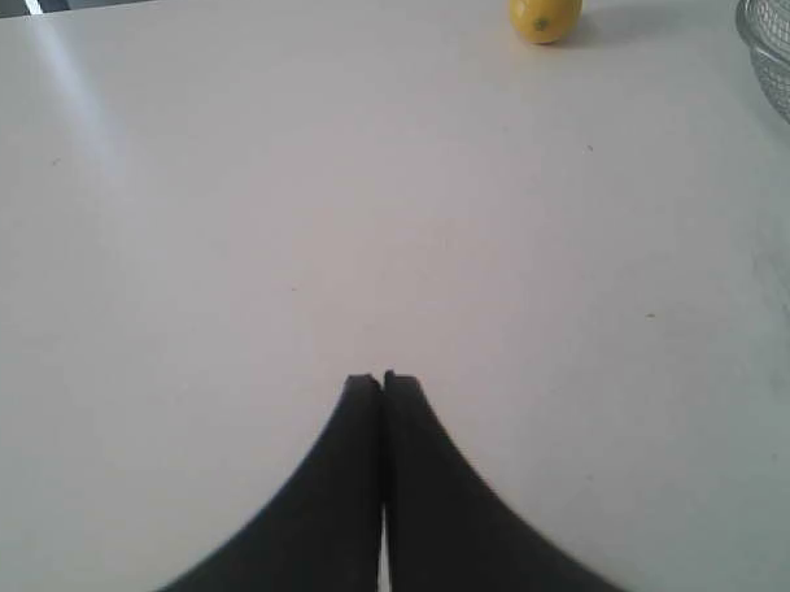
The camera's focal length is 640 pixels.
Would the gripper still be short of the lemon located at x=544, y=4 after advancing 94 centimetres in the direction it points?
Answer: No.
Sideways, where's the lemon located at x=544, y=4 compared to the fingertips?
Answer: Right 4.9 inches.
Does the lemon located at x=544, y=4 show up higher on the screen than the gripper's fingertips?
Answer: Yes.
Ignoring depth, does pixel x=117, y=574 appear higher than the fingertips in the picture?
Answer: No.
